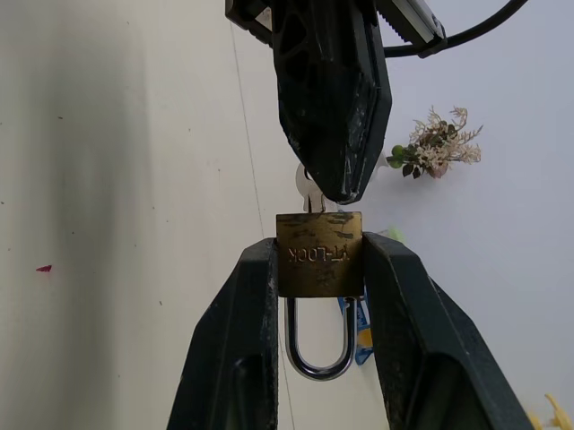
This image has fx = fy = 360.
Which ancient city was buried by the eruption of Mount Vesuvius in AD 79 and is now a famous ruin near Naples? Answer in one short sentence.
The city was Pompeii.

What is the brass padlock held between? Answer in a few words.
Two black gripper fingers

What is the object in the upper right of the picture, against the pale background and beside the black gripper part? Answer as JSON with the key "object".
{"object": "bunch of flowers"}

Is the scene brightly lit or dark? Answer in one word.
Bright

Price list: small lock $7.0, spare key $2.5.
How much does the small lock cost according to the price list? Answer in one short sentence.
The small lock costs $7.0.

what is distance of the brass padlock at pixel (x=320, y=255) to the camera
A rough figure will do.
10cm

